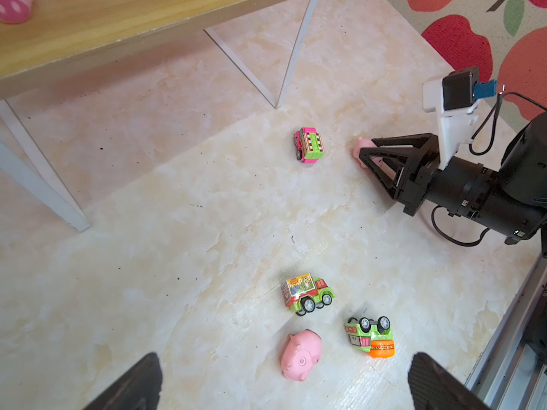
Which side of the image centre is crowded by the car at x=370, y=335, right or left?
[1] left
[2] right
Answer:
2
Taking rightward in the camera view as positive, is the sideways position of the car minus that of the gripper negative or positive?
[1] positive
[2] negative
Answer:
1
